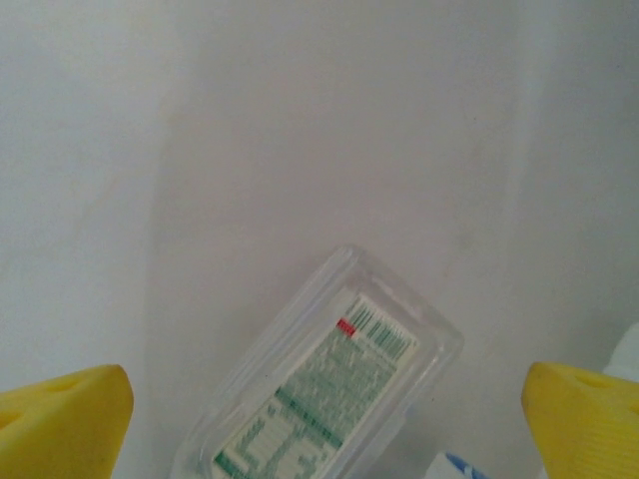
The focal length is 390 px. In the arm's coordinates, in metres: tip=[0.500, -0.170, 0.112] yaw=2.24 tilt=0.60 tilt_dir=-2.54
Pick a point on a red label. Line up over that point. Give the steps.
Red label: pixel (342, 323)
Going straight down, the gripper lands at: (322, 364)
Error right in the picture ≈ 0.006 m
Error up in the picture ≈ 0.011 m
Picture right, in the arm's axes = (cos(yaw), sin(yaw)) = (cos(2.24), sin(2.24)) = (-0.620, 0.784)
Picture up, in the arm's axes = (-sin(yaw), cos(yaw)) = (-0.784, -0.620)
Move = error right * picture right + error up * picture up = 0.006 * (-0.620, 0.784) + 0.011 * (-0.784, -0.620) = (-0.012, -0.002) m
New position = tip + move = (0.500, -0.170) + (-0.012, -0.002) = (0.488, -0.172) m
Distance to move = sqrt((-0.012)^2 + (-0.002)^2) = 0.012 m
Already lined up (within 0.02 m)? 0.012 < 0.02, so yes
